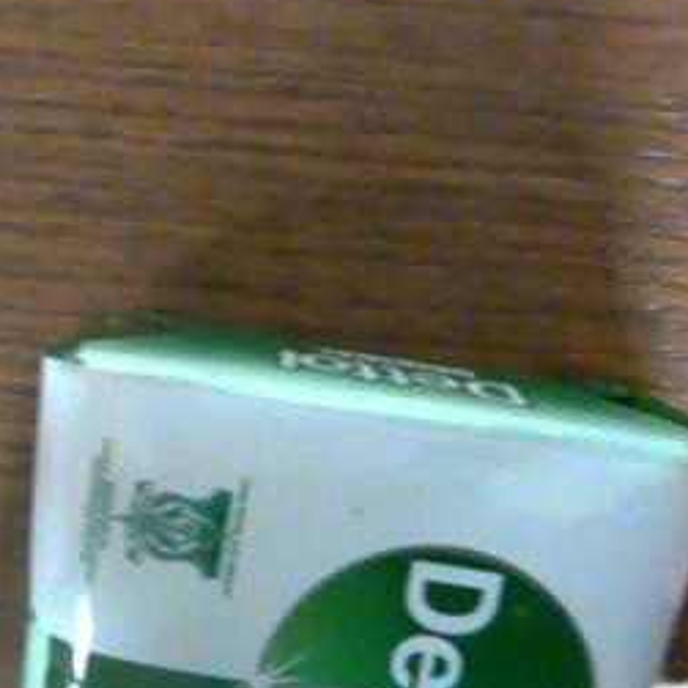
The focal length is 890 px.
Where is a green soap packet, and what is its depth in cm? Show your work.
Pixel: (368, 612)
Edge pixels: (31, 587), (671, 626)
Size in the image = √((671 − 31)² + (626 − 587)²) = 641 px
True size ≈ 5.3 cm
Distance from the camera = focal length × true size / size in the image = 890 × 5.3 / 641 = 7.4 cm
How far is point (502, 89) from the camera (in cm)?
9.0
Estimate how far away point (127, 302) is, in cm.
9.5
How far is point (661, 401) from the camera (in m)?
0.096
